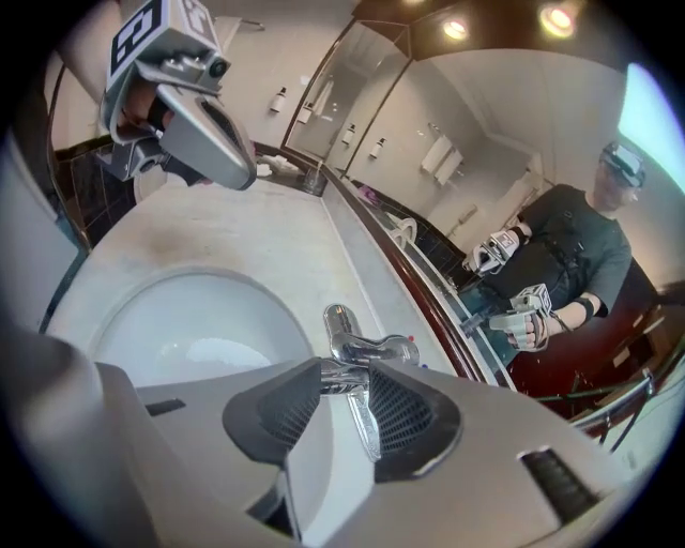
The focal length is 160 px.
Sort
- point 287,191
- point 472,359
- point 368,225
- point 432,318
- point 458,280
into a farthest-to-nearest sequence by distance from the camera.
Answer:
point 458,280
point 287,191
point 368,225
point 432,318
point 472,359

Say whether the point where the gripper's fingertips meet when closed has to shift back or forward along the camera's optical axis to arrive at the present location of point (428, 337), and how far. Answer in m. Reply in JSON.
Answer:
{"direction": "forward", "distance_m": 0.127}

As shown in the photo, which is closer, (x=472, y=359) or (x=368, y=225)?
(x=472, y=359)

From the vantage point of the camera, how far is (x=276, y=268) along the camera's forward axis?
1.034 ft

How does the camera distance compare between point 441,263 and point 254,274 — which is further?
point 441,263

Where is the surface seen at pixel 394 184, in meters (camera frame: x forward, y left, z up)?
(1.338, -0.459, 0.855)

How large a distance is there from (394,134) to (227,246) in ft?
4.670

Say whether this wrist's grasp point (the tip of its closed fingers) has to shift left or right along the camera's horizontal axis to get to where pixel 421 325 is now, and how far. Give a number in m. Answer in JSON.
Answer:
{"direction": "right", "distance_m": 0.134}

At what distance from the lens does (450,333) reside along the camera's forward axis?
0.206 meters

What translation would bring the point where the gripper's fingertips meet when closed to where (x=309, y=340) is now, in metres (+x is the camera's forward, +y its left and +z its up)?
(0.135, 0.047, -0.046)

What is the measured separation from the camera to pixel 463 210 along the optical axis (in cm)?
134.0

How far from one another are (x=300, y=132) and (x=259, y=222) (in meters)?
1.069

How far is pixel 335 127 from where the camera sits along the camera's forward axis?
0.959 metres

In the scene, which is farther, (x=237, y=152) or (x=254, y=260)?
(x=254, y=260)

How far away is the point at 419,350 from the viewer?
0.805 feet

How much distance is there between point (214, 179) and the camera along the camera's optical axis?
0.286 feet

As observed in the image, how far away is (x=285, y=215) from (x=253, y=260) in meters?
0.245

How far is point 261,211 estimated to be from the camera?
0.437 metres

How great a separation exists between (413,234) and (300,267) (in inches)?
57.30

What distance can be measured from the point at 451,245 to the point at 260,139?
73.53 inches

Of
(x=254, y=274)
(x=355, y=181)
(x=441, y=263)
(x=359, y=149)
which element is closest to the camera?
(x=254, y=274)

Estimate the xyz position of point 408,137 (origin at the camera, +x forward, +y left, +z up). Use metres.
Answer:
(1.024, -0.519, 1.140)

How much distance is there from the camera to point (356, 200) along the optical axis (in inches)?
18.61

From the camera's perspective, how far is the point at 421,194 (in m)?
1.452

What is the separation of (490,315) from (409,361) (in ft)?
2.234

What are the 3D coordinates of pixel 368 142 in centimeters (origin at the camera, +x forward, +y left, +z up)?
(102.7, -18.6, 103.5)

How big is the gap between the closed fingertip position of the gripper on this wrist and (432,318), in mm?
190
